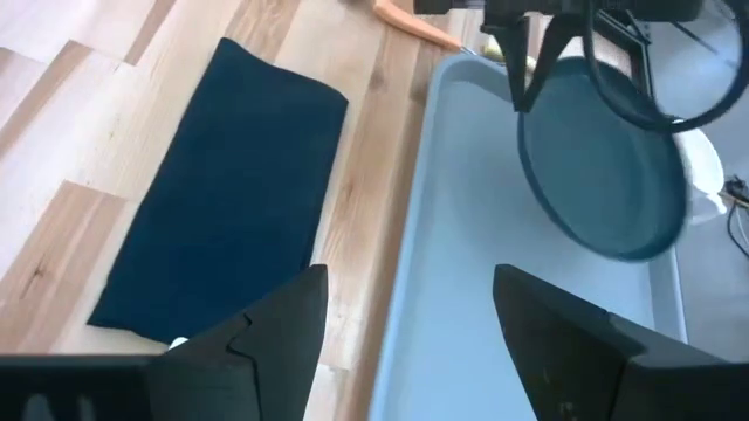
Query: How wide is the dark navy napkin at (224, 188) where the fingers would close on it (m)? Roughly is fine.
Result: Around 0.12 metres, I'd say.
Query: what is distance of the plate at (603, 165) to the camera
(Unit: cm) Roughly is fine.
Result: Around 35 centimetres.
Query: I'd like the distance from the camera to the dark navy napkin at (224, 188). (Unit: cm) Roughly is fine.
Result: Roughly 28 centimetres from the viewpoint.
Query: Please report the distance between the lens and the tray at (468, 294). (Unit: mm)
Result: Depth: 342 millimetres.
